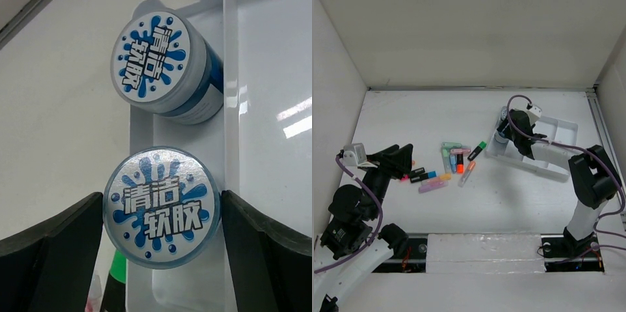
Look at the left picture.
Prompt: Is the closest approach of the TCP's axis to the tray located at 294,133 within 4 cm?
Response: No

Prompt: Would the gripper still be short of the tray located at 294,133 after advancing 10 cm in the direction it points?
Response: No

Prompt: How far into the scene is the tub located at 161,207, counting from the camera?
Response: 13.0 cm

